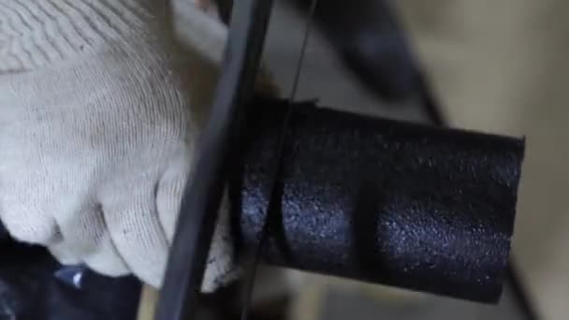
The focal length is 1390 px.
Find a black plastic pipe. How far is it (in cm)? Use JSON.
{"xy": [381, 199], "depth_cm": 54.2}
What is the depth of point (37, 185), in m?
0.524
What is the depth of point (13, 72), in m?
0.530
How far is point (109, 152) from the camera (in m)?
0.517
